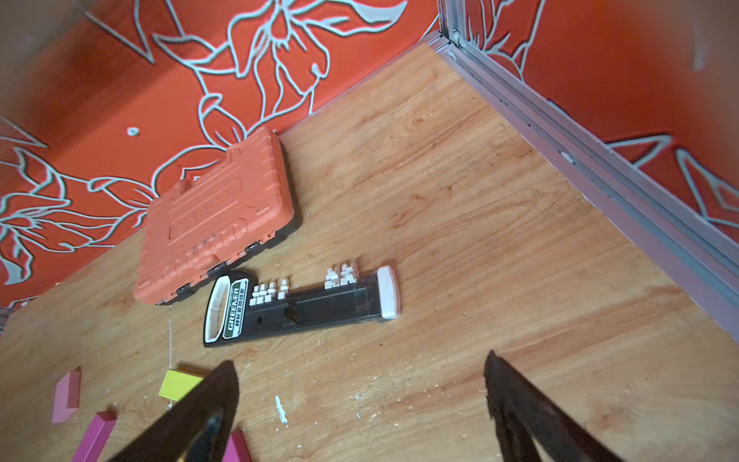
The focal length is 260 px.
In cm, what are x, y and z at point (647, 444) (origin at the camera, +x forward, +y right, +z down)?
(17.8, 19.6, 14.0)

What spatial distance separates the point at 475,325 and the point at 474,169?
0.174m

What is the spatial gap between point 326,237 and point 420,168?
0.158 m

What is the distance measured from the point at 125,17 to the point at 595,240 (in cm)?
64.9

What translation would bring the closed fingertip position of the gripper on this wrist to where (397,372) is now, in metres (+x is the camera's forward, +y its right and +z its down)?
(0.161, 0.035, 0.084)

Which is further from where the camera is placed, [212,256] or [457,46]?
[457,46]

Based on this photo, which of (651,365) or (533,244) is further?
(533,244)

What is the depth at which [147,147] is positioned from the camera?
0.505 m

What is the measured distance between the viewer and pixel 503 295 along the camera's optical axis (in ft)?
0.820

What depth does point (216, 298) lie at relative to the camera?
0.373 m

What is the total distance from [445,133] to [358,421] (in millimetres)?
342

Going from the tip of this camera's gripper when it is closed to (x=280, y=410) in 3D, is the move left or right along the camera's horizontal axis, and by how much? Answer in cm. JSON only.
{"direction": "left", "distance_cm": 9.0}

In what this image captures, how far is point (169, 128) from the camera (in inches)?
19.53

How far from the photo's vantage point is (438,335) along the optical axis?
0.843ft

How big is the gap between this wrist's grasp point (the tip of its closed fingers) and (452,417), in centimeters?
18.4

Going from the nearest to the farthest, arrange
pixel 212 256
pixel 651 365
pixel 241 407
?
pixel 651 365 < pixel 241 407 < pixel 212 256

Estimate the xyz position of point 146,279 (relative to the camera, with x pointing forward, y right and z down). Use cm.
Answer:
(38.6, -32.3, 7.5)

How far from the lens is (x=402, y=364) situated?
0.258 m

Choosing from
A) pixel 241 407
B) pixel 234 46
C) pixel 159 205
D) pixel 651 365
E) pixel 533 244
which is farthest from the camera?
pixel 159 205

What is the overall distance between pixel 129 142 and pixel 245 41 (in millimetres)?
287

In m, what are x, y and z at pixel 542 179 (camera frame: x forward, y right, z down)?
(0.287, 0.200, -0.048)

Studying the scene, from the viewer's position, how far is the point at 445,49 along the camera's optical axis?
45.1cm

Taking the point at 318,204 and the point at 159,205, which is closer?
the point at 318,204

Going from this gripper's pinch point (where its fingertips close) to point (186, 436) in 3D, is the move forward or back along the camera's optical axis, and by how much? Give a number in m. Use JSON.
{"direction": "back", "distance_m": 0.027}

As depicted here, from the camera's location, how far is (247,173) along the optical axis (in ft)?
1.333

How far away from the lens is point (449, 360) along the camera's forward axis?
0.244 meters

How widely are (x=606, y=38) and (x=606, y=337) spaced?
0.821 feet
